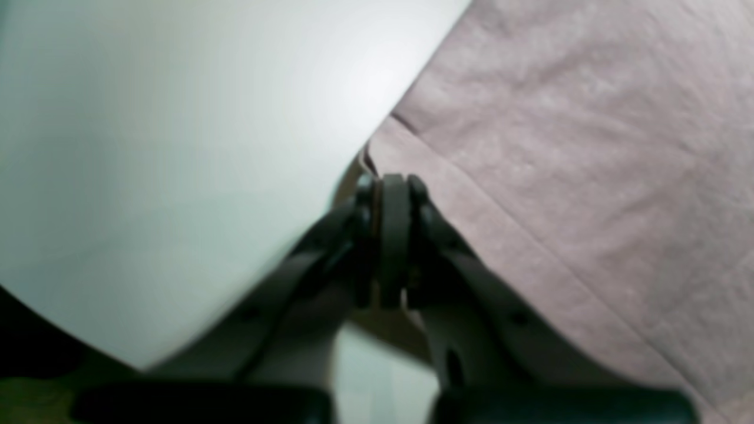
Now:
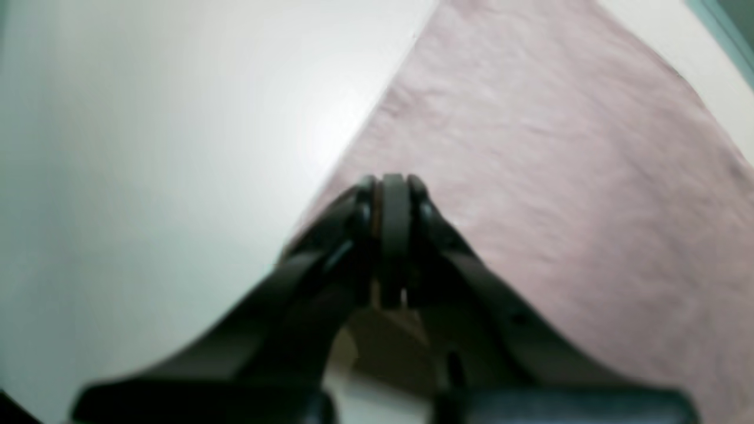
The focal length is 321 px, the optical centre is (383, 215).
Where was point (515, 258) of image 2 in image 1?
[611, 188]
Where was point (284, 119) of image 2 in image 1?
out of view
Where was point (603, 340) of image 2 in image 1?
[692, 294]
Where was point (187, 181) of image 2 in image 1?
[236, 31]
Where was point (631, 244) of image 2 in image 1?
[736, 193]
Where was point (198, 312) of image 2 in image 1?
[246, 195]
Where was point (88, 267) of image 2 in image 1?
[114, 120]
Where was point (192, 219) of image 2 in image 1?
[242, 81]
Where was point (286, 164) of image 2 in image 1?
[358, 29]
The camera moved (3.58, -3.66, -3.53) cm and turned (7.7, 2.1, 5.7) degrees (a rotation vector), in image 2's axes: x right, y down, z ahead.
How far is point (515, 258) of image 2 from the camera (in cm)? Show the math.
Match in image 1: (611, 188)
Lens distortion: small
Without the rotation = (611, 188) rotated by (-7.7, -2.1, -5.7) degrees = (591, 210)
Parallax in x = 591 − 515 = 76 px
Pixels from centre = 591 − 383 = 208 px
Depth = (focal length × move right − pixels from centre × move ahead) / parallax = (321 × 3.58 − 208 × (-3.53)) / 76 = (1149.18 − (-734.24)) / 76 = 1883.42 / 76 = 24.8 cm
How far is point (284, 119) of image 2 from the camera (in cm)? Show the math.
Match in image 1: out of view, so can't triangulate
Depth ≈ 21.4 cm
